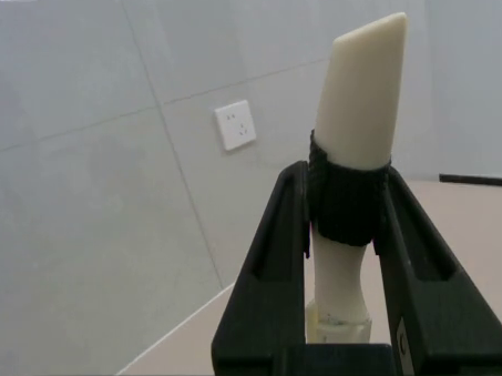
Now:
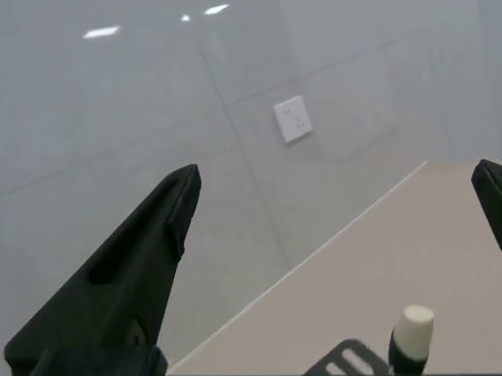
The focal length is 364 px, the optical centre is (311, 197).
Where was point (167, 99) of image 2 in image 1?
[87, 90]
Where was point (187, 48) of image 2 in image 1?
[117, 33]
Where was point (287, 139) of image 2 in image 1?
[228, 146]
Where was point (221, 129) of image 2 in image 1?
[152, 130]
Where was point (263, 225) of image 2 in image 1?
[193, 240]
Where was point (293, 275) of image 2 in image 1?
[223, 295]
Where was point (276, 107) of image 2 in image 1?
[218, 110]
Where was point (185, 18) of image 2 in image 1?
out of view
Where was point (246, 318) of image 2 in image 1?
[166, 345]
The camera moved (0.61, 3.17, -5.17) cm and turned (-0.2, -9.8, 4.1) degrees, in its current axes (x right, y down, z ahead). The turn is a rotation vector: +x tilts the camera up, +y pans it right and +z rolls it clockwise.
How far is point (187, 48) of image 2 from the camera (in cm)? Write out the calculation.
Same point in image 1: (117, 33)
Lens distortion: small
Without the rotation = (117, 33) rotated by (0.2, 9.8, -4.1) degrees = (181, 55)
Parallax in y = 55 − 48 = 7 px, too small to triangulate
Depth ≈ 66.9 cm
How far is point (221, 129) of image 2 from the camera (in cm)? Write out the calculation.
Same point in image 1: (152, 130)
Lens distortion: small
Without the rotation = (152, 130) rotated by (0.2, 9.8, -4.1) degrees = (217, 141)
Parallax in y = 141 − 129 = 12 px
Pixels from centre = 141 − 197 = -56 px
Depth = (focal length × move down − pixels from centre × move ahead) / parallax = (364 × 3.17 − (-56) × (-5.17)) / 12 = (1153.88 − 289.52) / 12 = 864.36 / 12 = 72.0 cm
